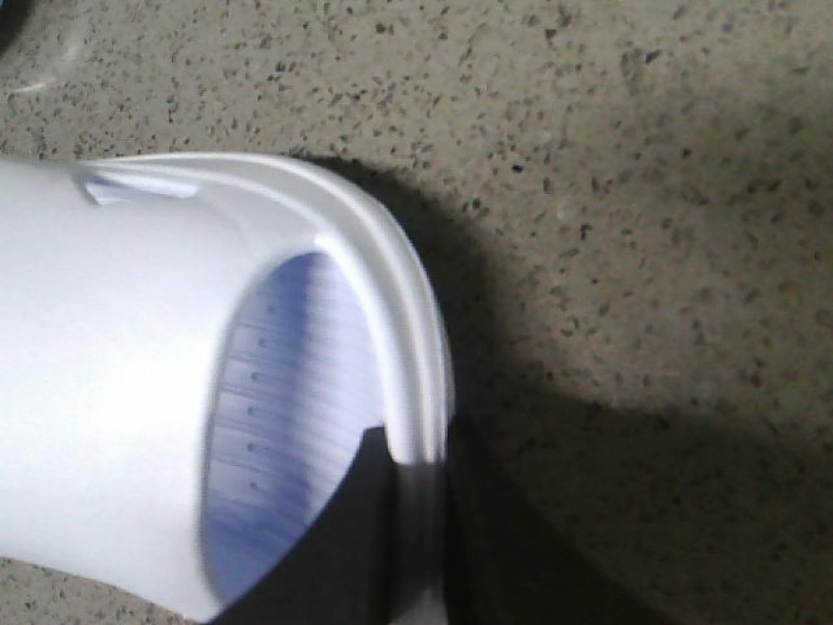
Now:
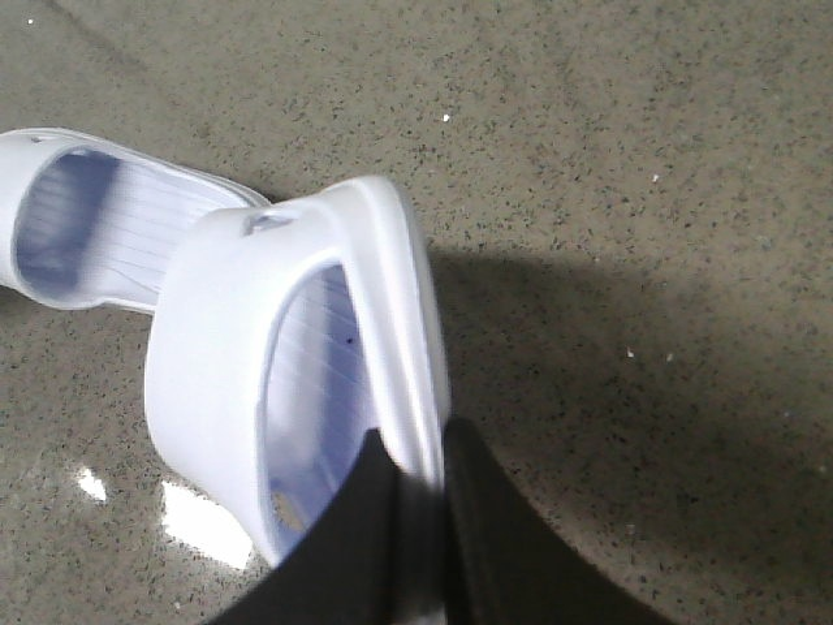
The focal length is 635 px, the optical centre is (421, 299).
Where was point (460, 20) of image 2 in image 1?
out of view
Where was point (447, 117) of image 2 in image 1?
out of view
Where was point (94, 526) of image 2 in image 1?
out of view
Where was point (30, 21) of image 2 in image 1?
out of view
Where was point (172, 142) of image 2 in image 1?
out of view
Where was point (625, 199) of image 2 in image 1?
out of view
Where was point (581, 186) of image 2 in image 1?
out of view
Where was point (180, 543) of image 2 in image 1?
out of view
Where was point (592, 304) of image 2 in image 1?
out of view
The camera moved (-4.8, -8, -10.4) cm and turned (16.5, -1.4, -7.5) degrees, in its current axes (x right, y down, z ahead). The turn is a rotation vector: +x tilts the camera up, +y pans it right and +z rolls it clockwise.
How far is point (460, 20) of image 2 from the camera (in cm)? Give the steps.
Same point in image 1: out of view, so can't triangulate
Depth ≈ 40.1 cm
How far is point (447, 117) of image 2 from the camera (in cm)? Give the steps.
Same point in image 1: out of view, so can't triangulate
Depth ≈ 37.4 cm
